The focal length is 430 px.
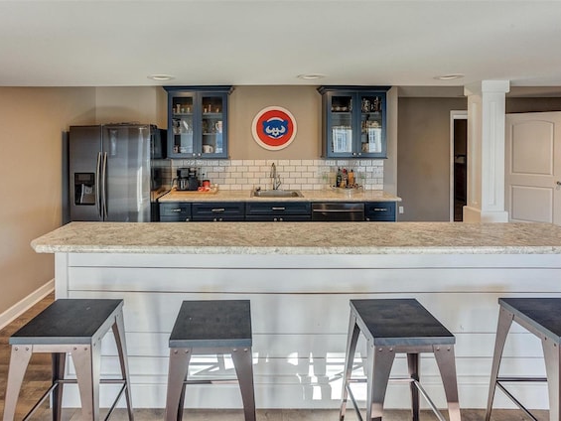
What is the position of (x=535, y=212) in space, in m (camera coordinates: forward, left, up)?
(6.58, -3.80, -0.04)

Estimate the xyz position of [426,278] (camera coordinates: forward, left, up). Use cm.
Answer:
(229, -76, -36)

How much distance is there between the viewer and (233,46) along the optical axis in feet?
7.61

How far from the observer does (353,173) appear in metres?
5.34

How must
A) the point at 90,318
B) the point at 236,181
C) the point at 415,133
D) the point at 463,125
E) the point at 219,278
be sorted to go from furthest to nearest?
the point at 463,125, the point at 415,133, the point at 236,181, the point at 219,278, the point at 90,318

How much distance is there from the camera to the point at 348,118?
196 inches

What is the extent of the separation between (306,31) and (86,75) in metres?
1.79

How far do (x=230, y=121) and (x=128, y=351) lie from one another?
350cm

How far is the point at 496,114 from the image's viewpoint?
3660 mm

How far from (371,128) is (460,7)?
3220 mm

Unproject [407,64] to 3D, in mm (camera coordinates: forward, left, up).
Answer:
(2838, -822, 949)

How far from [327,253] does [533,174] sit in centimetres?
585

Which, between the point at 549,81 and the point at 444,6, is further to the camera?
the point at 549,81

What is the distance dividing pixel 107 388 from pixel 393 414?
1.55 meters

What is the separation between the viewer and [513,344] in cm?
238

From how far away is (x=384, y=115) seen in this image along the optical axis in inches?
194

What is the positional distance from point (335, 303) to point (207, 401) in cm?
88

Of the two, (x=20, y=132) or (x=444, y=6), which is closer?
(x=444, y=6)

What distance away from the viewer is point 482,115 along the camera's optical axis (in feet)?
12.1

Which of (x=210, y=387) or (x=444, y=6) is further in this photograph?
(x=210, y=387)

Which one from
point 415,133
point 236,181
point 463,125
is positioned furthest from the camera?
point 463,125

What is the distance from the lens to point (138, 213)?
433 cm

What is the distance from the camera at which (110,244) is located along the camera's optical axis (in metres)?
2.03
